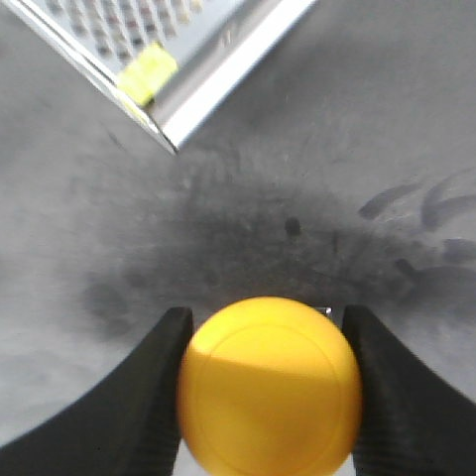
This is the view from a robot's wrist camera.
(1) Determine the physical width of the yellow sticker located at (149, 71). (in millimeters) Leave out the unit.
Solution: 13
(2) Roughly how far is the yellow push-button switch located at (268, 392) from the yellow sticker located at (149, 71) in the actual scene in millimeters? Leave out the unit.
Solution: 104
(3) I'd like the real length of the yellow sticker located at (149, 71), please. (in millimeters) Leave out the unit.
Solution: 19
